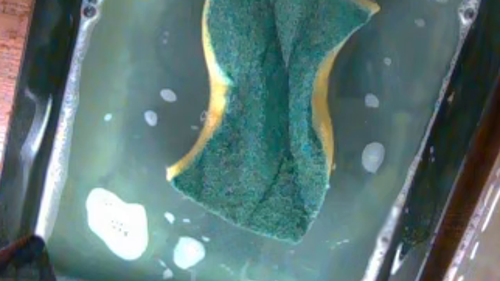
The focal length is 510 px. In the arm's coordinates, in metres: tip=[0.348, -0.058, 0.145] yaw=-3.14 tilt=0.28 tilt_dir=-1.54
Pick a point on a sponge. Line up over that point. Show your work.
Sponge: pixel (274, 90)
Where the gripper would land: (304, 112)
Offset right in the picture ≈ -0.013 m
Offset up in the picture ≈ 0.009 m
Picture right, in the arm's axes = (cos(yaw), sin(yaw)) = (cos(-3.14), sin(-3.14)) = (-1.000, -0.002)
Picture up, in the arm's axes = (-sin(yaw), cos(yaw)) = (0.002, -1.000)
Move = offset right · picture right + offset up · picture up = -0.013 · (-1.000, -0.002) + 0.009 · (0.002, -1.000) = (0.013, -0.009) m
Target = tip + move = (0.348, -0.058) + (0.013, -0.009) = (0.361, -0.067) m
Length of the move = √(0.013² + (-0.009)²) = 0.016 m
Lined up already (within 0.02 m)? 0.016 < 0.02, so yes
